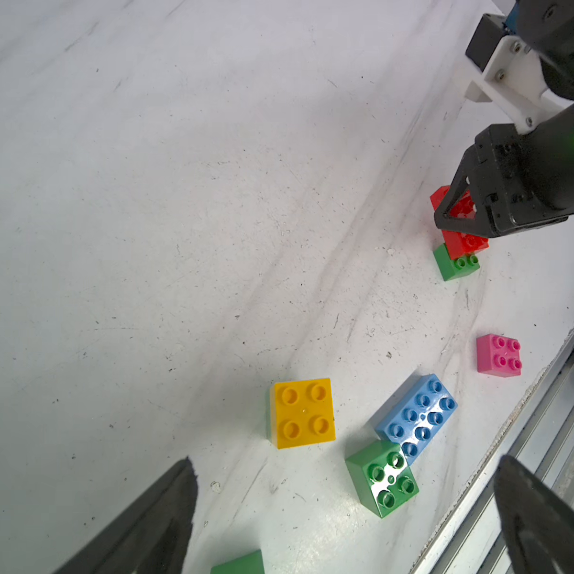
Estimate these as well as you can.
Operator: From this vantage point, how far off is the yellow cube located at (302, 419)? Measure in cm. Format: JSON
Robot: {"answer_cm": 17.2}
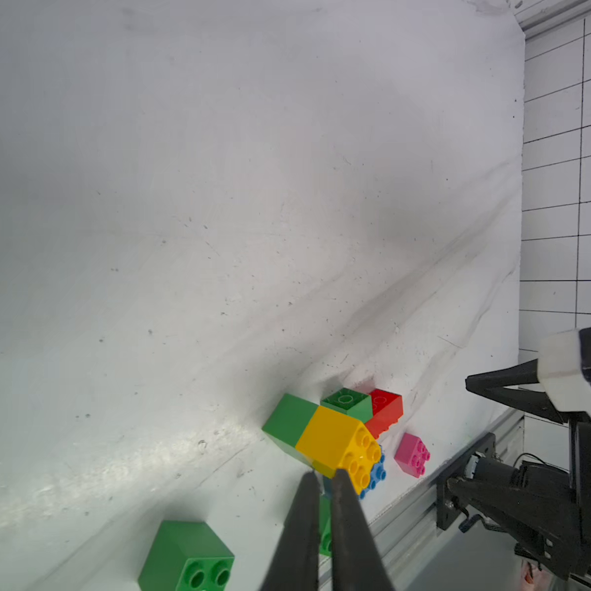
Operator: From this vantage point, how far off is the small green studded cube located at (189, 561)? Measure in cm. Format: JSON
Robot: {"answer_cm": 6.2}
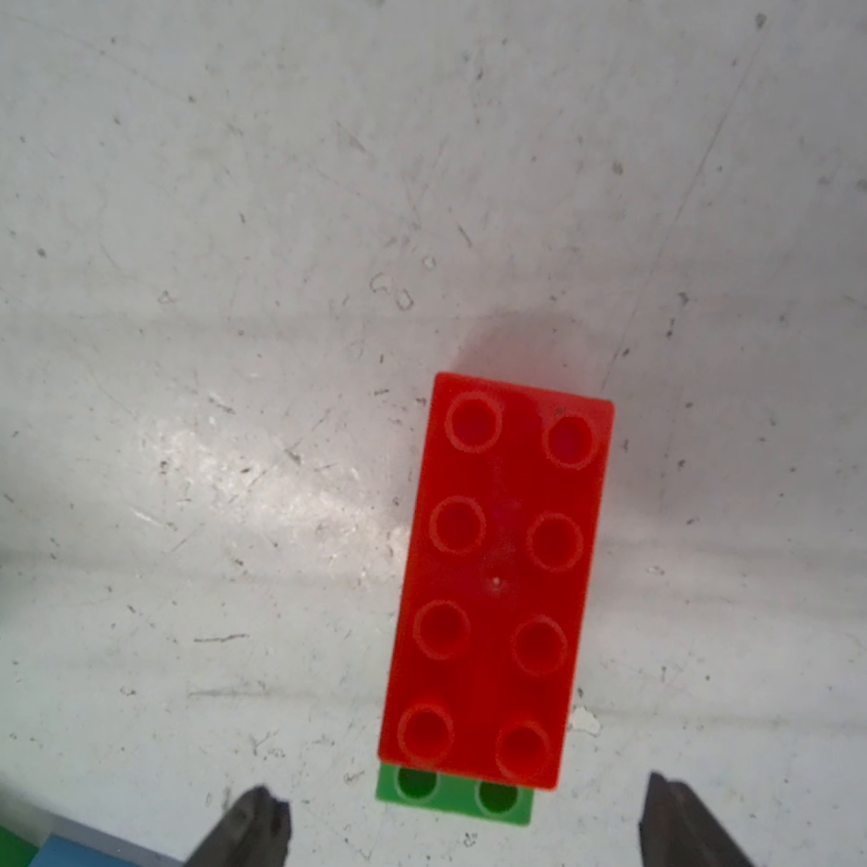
Operator: From this vantage point, how far off is the green base cube located at (440, 797)? Measure in cm. Format: JSON
Robot: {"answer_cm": 11.6}
